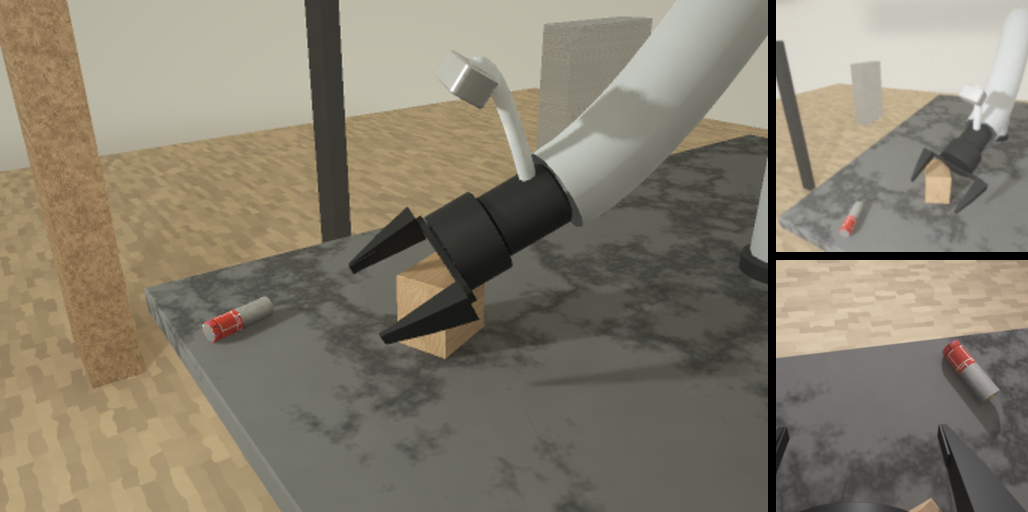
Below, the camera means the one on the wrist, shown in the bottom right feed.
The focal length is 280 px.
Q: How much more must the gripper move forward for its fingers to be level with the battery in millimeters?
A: Approx. 114 mm
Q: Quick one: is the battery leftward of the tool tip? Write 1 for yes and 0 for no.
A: 0
